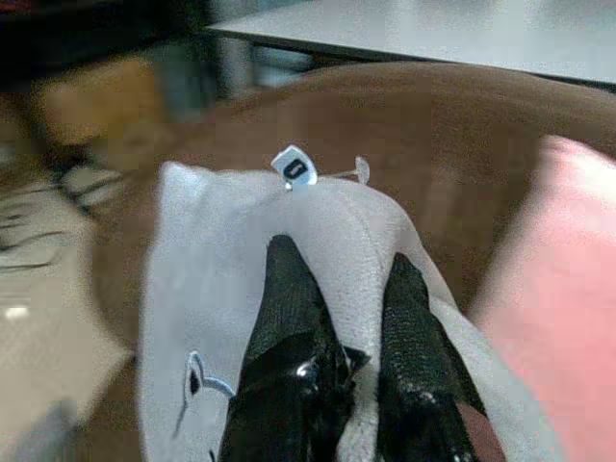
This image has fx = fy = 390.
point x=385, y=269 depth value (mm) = 67
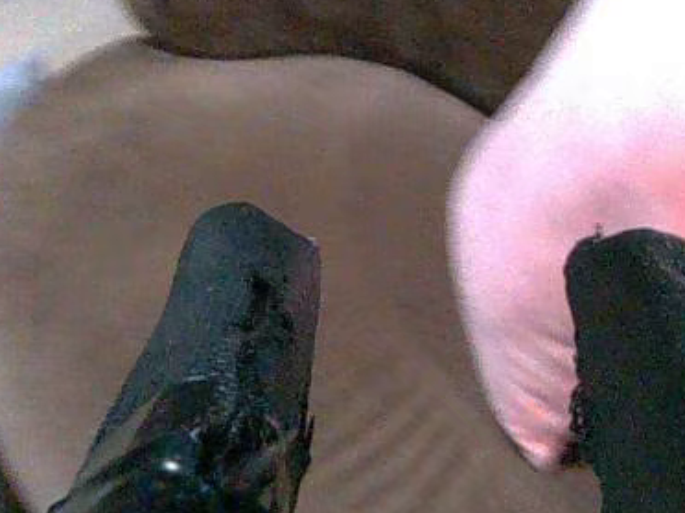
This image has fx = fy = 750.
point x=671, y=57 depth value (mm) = 366
